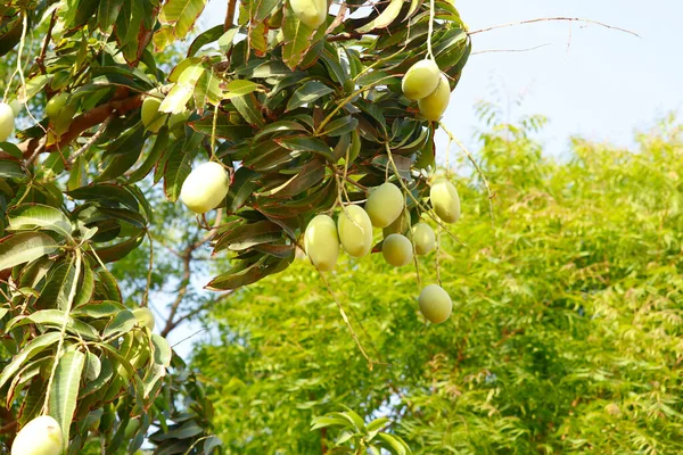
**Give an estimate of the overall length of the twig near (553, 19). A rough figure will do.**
About 0.3 meters.

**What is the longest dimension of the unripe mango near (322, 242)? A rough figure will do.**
My estimate is 0.1 meters.

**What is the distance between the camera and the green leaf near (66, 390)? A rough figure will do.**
2.0 meters.

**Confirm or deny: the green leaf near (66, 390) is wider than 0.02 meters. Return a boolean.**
True

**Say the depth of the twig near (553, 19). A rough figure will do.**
2.2 meters, roughly.

